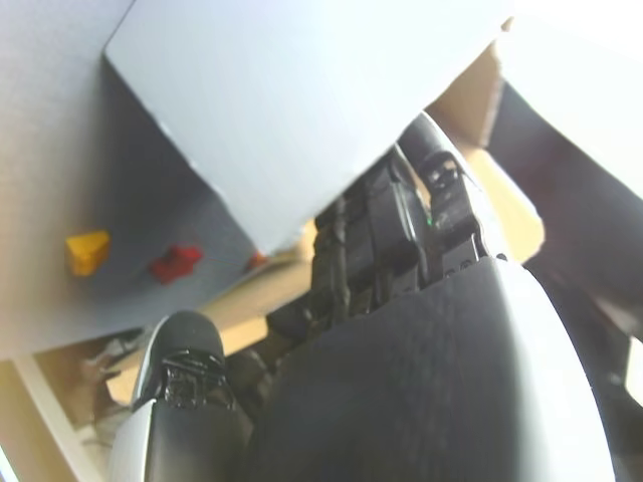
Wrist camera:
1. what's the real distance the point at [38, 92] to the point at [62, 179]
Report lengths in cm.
That's roughly 6.9 centimeters.
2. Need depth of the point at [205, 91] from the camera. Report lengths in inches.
Estimated at 6.3 inches.
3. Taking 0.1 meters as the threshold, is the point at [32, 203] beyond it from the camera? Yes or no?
Yes.
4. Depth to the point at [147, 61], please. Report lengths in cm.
I'd say 17.3 centimeters.
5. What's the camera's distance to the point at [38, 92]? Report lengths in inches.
It's 7.1 inches away.
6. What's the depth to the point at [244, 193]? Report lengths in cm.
Close to 15.3 centimeters.
